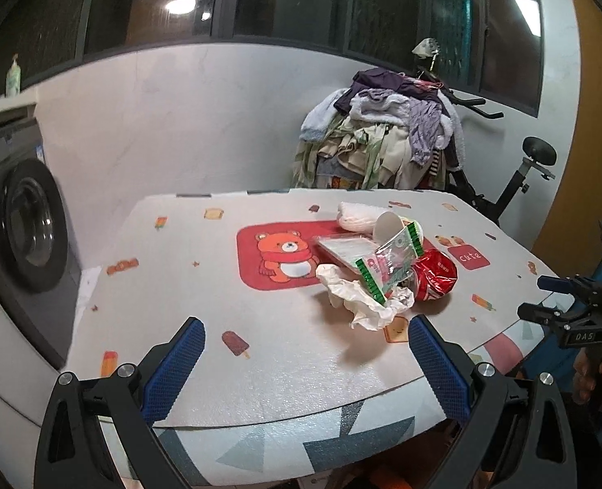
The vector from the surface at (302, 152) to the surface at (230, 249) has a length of 934 millimeters.
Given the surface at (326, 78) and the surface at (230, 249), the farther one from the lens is the surface at (326, 78).
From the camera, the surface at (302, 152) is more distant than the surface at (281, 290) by 863 millimeters.
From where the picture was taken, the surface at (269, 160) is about 1233 millimeters away.
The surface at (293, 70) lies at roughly 1021 millimeters from the camera.
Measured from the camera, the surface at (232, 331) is 279 millimeters away.
